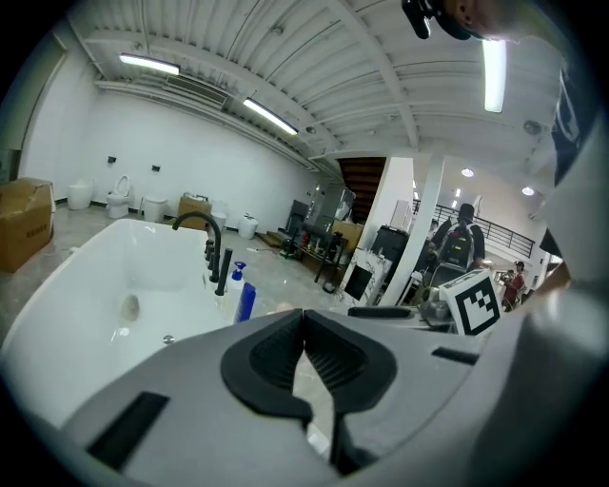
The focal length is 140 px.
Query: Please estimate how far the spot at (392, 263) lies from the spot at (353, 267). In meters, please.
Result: 0.89
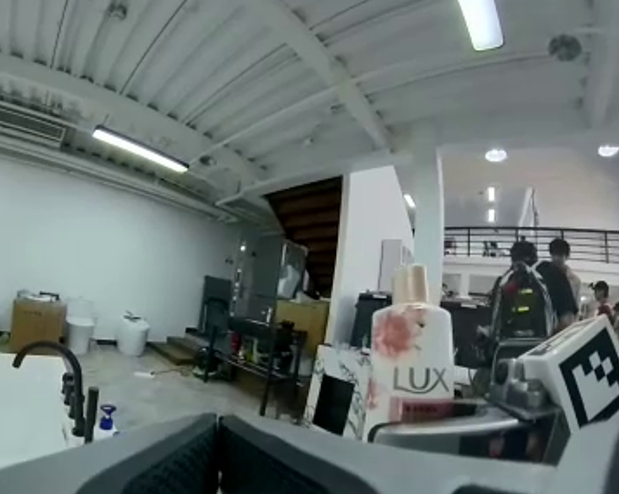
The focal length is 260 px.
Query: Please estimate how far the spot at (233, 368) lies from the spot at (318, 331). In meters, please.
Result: 1.27
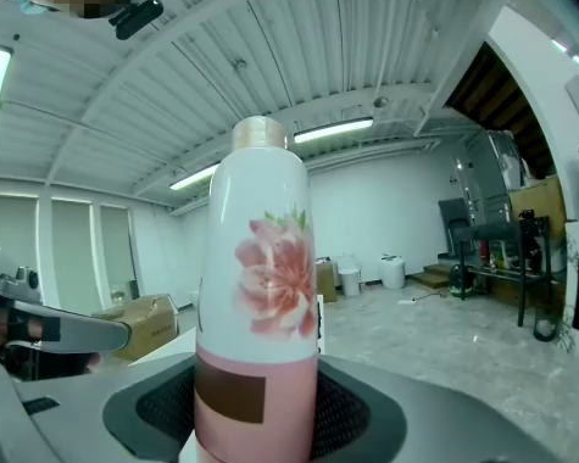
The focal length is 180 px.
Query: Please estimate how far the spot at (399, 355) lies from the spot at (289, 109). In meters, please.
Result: 2.99
